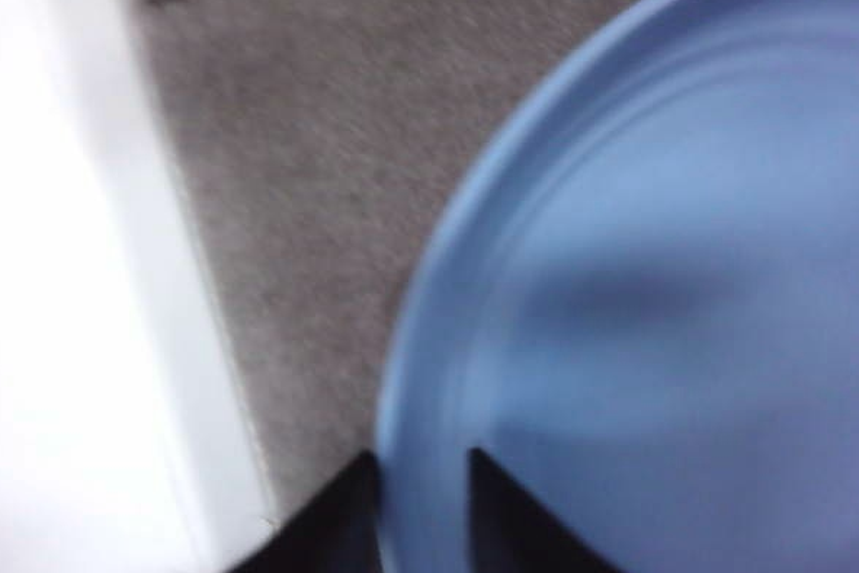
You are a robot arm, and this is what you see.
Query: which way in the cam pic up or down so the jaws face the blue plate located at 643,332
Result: The gripper should go up.
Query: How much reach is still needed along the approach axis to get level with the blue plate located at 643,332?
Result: The blue plate located at 643,332 is 1.9cm ahead.
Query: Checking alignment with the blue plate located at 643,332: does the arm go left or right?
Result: Right, I think.
